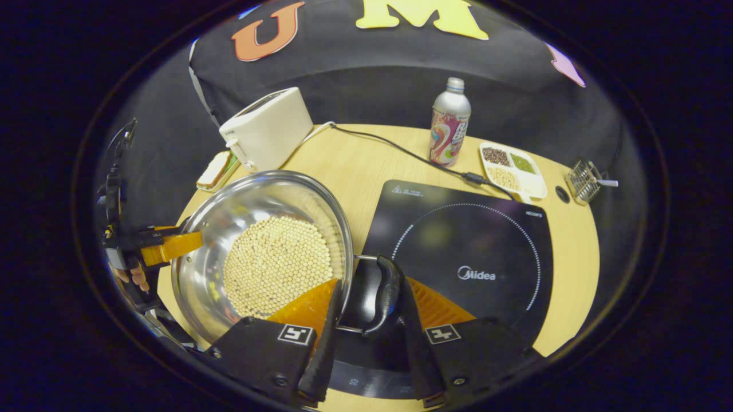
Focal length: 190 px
Prompt: If you measured from the camera, how much farther would the surface at (503, 129) be than the surface at (483, 176), in inches?
Response: approximately 3.7 in

Prompt: Which one is deeper in the image, the surface at (314, 129) or the surface at (406, 272)?
Response: the surface at (314, 129)

Prompt: Tell me how far into the scene the surface at (515, 215) sits, measured from the camera. Measure in inches.
Response: approximately 7.8 in

